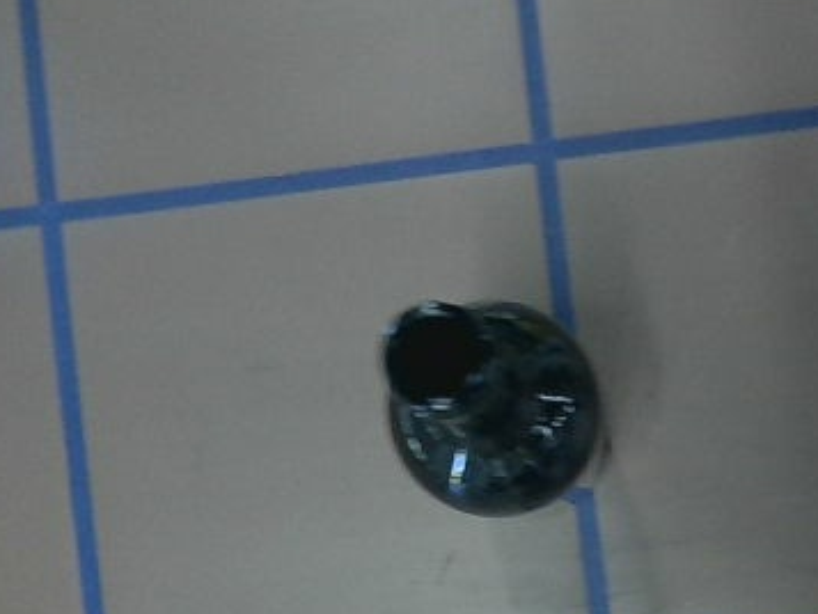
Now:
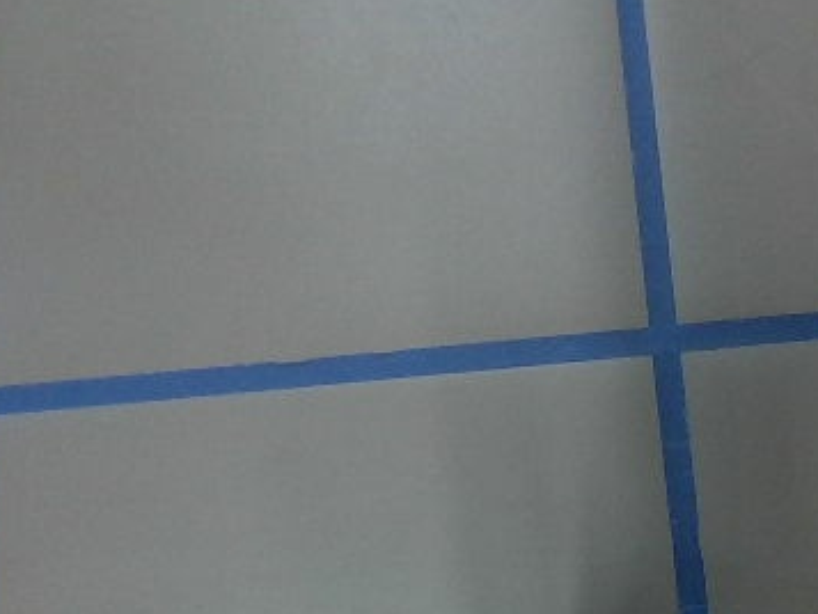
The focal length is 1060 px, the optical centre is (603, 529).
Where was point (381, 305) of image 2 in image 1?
[341, 132]
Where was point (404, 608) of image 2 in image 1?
[364, 349]
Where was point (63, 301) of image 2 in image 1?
[118, 137]
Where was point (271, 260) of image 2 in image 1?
[261, 101]
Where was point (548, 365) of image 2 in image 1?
[461, 172]
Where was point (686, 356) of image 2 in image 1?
[559, 161]
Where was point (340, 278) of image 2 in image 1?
[311, 113]
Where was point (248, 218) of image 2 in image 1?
[244, 71]
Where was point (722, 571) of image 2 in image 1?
[587, 319]
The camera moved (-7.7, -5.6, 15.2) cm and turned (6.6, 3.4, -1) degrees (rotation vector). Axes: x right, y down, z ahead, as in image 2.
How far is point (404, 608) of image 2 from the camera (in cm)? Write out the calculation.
Match in image 1: (364, 349)
Lens distortion: small
Corrected for the turn = (364, 349) rotated by (-6.6, -3.4, 1) degrees = (303, 466)
Disparity in y = 466 - 608 = -142 px
Pixels from centre = 466 - 529 = -63 px
Depth = (focal length * move down - pixels from centre * move ahead) / disparity = (1060 * (-5.6) - (-63) * 15.2) / (-142) = (-5936 - (-957.6)) / (-142) = -4978.4 / (-142) = 35.1 cm
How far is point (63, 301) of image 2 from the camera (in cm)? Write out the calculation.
Match in image 1: (118, 137)
Lens distortion: small
Corrected for the turn = (118, 137) rotated by (-6.6, -3.4, 1) degrees = (65, 253)
Disparity in y = 253 - 301 = -48 px
Pixels from centre = 253 - 529 = -276 px
Depth = (focal length * move down - pixels from centre * move ahead) / disparity = (1060 * (-5.6) - (-276) * 15.2) / (-48) = (-5936 - (-4195.2)) / (-48) = -1740.8 / (-48) = 36.3 cm
